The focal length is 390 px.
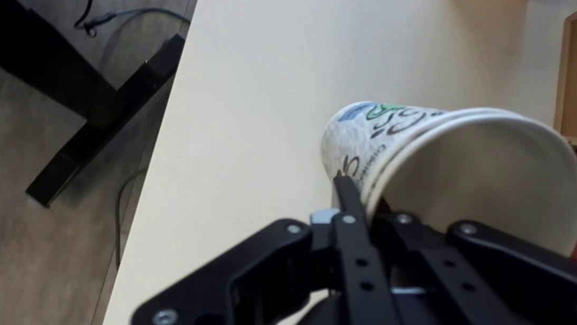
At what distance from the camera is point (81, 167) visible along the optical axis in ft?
3.651

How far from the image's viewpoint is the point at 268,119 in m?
0.407

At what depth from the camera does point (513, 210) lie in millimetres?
192

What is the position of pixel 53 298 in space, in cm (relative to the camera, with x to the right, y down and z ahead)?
(-71.8, 41.7, 118.1)

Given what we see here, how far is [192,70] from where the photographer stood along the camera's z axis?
401mm

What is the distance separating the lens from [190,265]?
38.1 cm

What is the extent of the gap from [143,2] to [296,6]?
3.569 ft

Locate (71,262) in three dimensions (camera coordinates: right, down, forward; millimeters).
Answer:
(-672, 311, 1198)

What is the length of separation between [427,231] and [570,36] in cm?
47.4

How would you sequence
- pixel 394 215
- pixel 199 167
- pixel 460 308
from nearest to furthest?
1. pixel 460 308
2. pixel 394 215
3. pixel 199 167

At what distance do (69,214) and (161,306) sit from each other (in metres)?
1.308

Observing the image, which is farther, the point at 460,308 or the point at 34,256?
the point at 34,256

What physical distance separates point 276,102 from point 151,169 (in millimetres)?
145

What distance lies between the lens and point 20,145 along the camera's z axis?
1209 mm

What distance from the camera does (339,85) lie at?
423mm

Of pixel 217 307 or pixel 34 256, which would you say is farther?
pixel 34 256

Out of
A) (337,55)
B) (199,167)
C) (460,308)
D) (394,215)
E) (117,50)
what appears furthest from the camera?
(117,50)

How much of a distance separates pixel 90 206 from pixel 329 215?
126.4 centimetres

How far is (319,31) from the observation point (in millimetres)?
427

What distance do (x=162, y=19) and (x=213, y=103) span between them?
107.5 centimetres

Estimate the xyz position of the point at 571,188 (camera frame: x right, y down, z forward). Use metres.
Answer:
(0.118, 0.011, 0.165)

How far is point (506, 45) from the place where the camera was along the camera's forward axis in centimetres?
46.0
